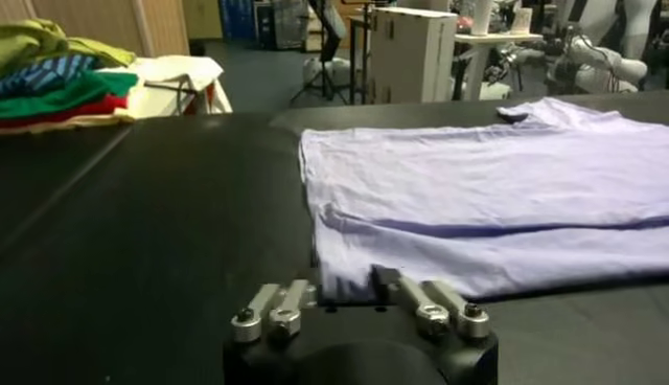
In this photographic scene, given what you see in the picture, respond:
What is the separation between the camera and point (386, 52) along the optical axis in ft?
5.359

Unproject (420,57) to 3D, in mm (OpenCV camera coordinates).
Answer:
(324, -515, 1295)

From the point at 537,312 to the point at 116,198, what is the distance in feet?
1.270

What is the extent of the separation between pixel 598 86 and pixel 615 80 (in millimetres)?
114

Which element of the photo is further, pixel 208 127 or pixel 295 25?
pixel 295 25

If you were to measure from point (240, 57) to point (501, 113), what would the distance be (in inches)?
214.83

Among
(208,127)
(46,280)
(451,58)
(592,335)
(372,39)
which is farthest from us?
(372,39)

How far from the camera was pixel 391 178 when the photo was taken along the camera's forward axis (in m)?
0.378

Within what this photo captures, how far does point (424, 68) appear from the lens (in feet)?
4.216

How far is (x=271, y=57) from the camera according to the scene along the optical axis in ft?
17.178

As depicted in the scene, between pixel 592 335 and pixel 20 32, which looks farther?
pixel 20 32

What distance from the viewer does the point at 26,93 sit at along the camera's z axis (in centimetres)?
50.8

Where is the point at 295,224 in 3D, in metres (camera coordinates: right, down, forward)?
(-0.036, 0.028, 0.312)

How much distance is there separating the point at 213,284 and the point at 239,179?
157 millimetres

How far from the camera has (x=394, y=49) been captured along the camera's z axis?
152.9 cm

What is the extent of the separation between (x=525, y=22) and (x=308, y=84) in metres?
2.426

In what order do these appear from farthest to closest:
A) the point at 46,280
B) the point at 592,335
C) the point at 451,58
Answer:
the point at 451,58 > the point at 46,280 > the point at 592,335

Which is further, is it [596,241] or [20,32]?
[20,32]

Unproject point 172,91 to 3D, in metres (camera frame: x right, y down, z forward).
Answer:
(-0.338, -0.211, 0.711)

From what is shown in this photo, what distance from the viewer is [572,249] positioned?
0.898 feet

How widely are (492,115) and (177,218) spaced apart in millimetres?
495

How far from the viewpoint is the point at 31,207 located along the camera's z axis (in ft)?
1.108

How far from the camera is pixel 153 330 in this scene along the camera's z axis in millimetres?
217
